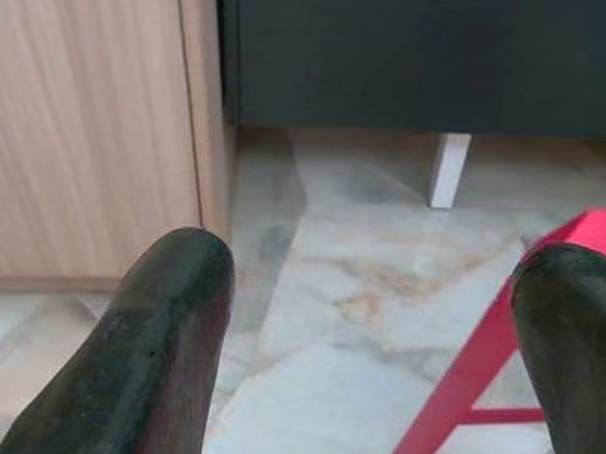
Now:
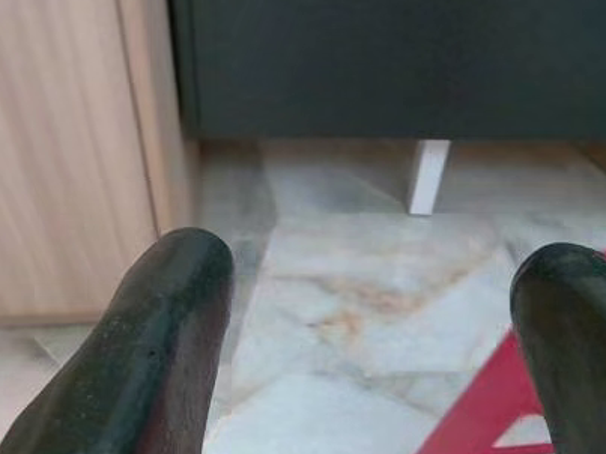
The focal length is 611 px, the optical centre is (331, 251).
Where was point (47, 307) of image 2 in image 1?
[97, 271]
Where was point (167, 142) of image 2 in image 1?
[213, 122]
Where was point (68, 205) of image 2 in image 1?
[123, 175]
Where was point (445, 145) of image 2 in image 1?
[465, 144]
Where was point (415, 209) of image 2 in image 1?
[436, 203]
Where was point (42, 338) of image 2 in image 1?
[91, 303]
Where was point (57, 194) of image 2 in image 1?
[115, 165]
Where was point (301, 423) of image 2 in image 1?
[322, 388]
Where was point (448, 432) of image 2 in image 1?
[454, 379]
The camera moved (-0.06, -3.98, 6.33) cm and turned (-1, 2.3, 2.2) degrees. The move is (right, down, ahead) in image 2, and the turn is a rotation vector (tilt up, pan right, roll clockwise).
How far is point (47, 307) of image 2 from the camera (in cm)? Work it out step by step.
Same point in image 1: (97, 271)
Lens distortion: small
With the camera's turn undone = (97, 271) rotated by (1, -2.3, -2.2) degrees = (69, 270)
Shift in y = 270 − 307 = -37 px
Pixels from centre = 270 − 251 = 19 px
Depth = (focal length × move down − pixels from centre × move ahead) ÷ shift = (611 × (-3.98) − 19 × 6.33) ÷ (-37) = (-2431.78 − 120.27) ÷ (-37) = -2552.05 ÷ (-37) = 69.0 cm
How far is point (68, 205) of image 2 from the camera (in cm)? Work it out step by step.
Same point in image 1: (123, 175)
Lens distortion: small
With the camera's turn undone = (123, 175) rotated by (1, -2.3, -2.2) degrees = (92, 172)
Shift in y = 172 − 205 = -33 px
Pixels from centre = 172 − 251 = -79 px
Depth = (focal length × move down − pixels from centre × move ahead) ÷ shift = (611 × (-3.98) − (-79) × 6.33) ÷ (-33) = (-2431.78 − (-500.07)) ÷ (-33) = -1931.71 ÷ (-33) = 58.5 cm
